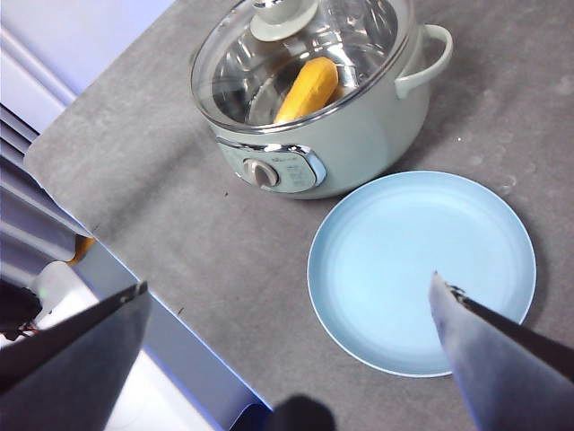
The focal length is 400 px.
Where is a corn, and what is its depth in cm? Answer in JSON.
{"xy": [316, 83], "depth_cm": 45.6}
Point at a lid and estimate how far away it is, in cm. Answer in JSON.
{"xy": [244, 74], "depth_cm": 49.7}
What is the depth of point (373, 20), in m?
0.45
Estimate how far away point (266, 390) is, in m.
0.38
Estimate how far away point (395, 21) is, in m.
0.39
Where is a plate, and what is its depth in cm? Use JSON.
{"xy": [407, 226], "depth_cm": 41.2}
